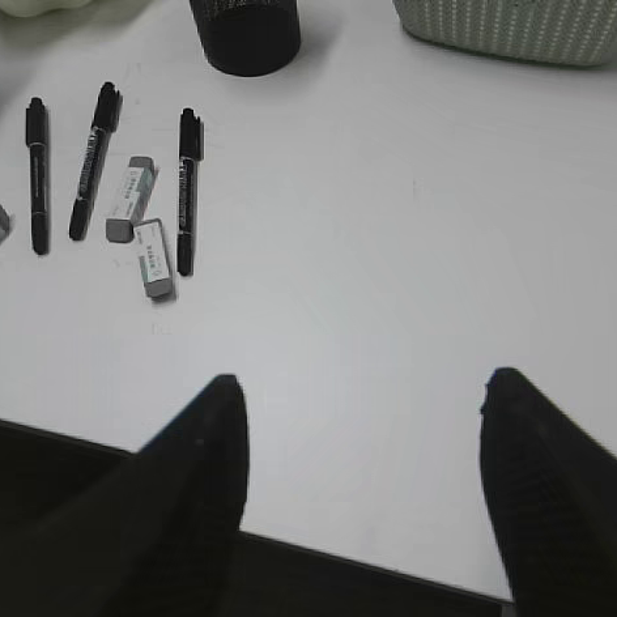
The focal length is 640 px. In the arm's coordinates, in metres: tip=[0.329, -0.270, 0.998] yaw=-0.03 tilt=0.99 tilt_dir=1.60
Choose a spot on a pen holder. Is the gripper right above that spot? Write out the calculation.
Pen holder: pixel (250, 38)
Spot straight below the gripper: (400, 593)
Error right in the image ≈ -0.091 m
Error up in the image ≈ 0.354 m
Image right, in the arm's axes = (cos(yaw), sin(yaw)) = (cos(-0.03), sin(-0.03)) = (1.000, -0.030)
Image up, in the arm's axes = (-sin(yaw), cos(yaw)) = (0.030, 1.000)
Move = error right × image right + error up × image up = -0.091 × (1.000, -0.030) + 0.354 × (0.030, 1.000) = (-0.080, 0.357) m
New position = tip + move = (0.329, -0.270) + (-0.080, 0.357) = (0.249, 0.087) m
Length of the move = √((-0.080)² + 0.357²) = 0.366 m
Lined up (within 0.02 m)? 0.366 ≥ 0.02, so no
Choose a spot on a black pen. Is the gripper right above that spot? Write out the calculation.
Black pen: pixel (102, 127)
Spot straight below the gripper: (400, 593)
Error right in the image ≈ -0.193 m
Error up in the image ≈ 0.293 m
Image right, in the arm's axes = (cos(yaw), sin(yaw)) = (cos(-0.03), sin(-0.03)) = (1.000, -0.030)
Image up, in the arm's axes = (-sin(yaw), cos(yaw)) = (0.030, 1.000)
Move = error right × image right + error up × image up = -0.193 × (1.000, -0.030) + 0.293 × (0.030, 1.000) = (-0.184, 0.299) m
New position = tip + move = (0.329, -0.270) + (-0.184, 0.299) = (0.145, 0.029) m
Length of the move = √((-0.184)² + 0.299²) = 0.351 m
Lined up (within 0.02 m)? 0.351 ≥ 0.02, so no
